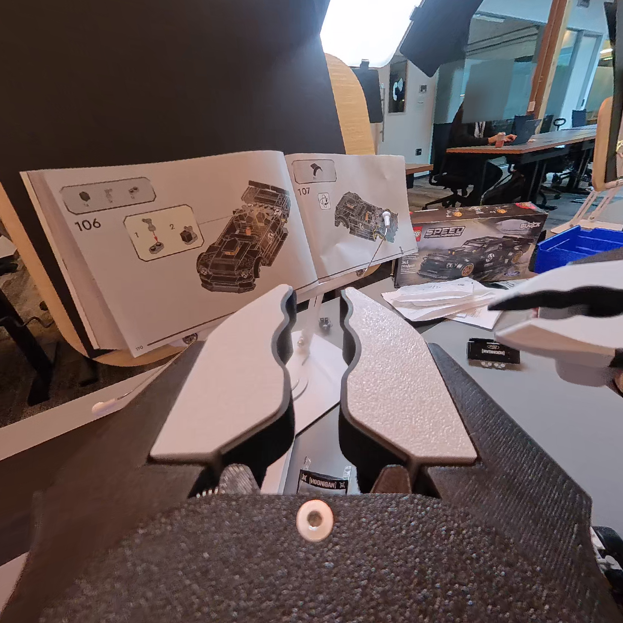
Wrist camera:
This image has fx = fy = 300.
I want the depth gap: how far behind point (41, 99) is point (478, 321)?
by 295 millimetres
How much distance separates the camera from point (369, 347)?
91 millimetres, roughly.
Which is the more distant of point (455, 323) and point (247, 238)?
Probably point (455, 323).
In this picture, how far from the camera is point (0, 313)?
Around 1459 millimetres.
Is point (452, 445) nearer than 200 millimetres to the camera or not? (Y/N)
Y
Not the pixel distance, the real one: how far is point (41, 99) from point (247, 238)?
Estimated: 154 millimetres.
